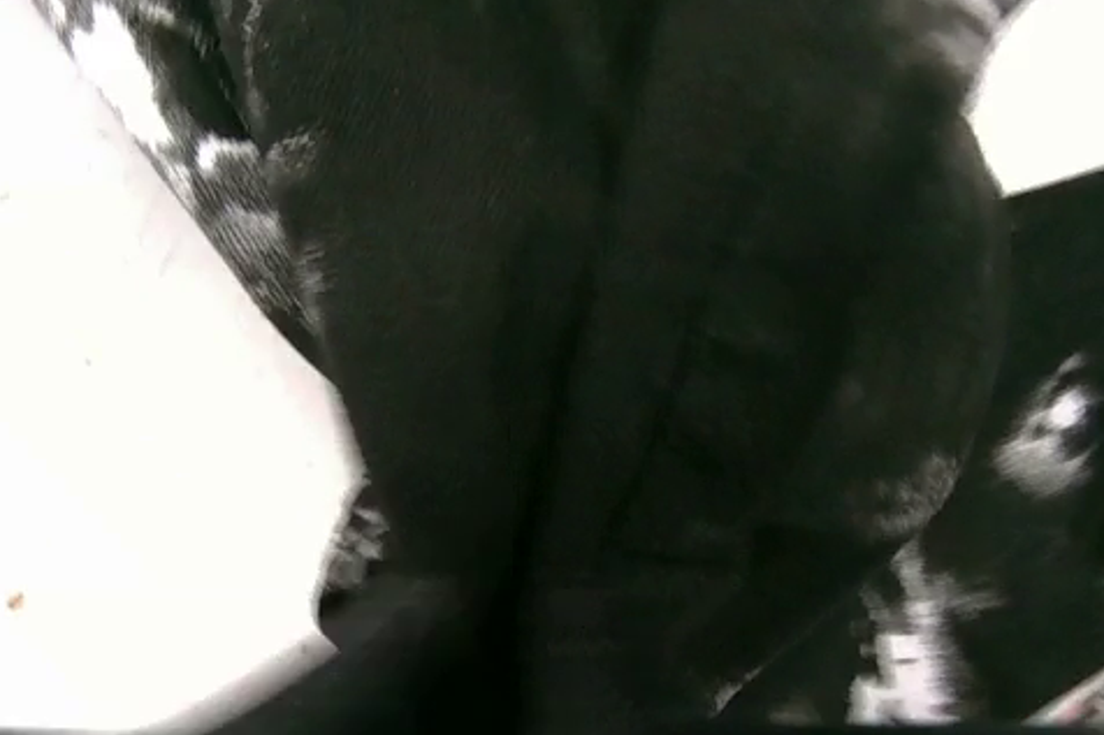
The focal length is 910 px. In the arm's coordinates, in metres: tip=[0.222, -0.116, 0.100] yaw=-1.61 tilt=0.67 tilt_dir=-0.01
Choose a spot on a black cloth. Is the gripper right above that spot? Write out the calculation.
Black cloth: pixel (641, 339)
Spot straight below the gripper: (517, 481)
Gap right in the picture: about 0.027 m
Gap up in the picture: about 0.038 m
Picture right, in the arm's axes = (cos(yaw), sin(yaw)) = (cos(-1.61), sin(-1.61)) = (-0.039, -0.999)
Picture up, in the arm's axes = (-sin(yaw), cos(yaw)) = (0.999, -0.039)
Move = gap right * picture right + gap up * picture up = 0.027 * (-0.039, -0.999) + 0.038 * (0.999, -0.039) = (0.037, -0.028) m
Goal = tip + move = (0.222, -0.116) + (0.037, -0.028) = (0.259, -0.144) m
Length of the move = sqrt(0.037^2 + (-0.028)^2) = 0.046 m
Lined up (within 0.02 m)? 0.046 >= 0.02, so no
